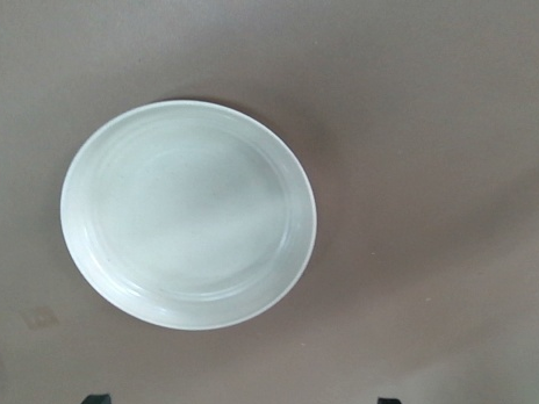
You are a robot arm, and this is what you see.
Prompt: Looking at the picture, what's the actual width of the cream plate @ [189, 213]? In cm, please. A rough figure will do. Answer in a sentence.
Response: The width across the cream plate @ [189, 213] works out to 20 centimeters.

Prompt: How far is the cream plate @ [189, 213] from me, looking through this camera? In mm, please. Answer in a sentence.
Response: From the lens, the cream plate @ [189, 213] is about 369 millimeters away.

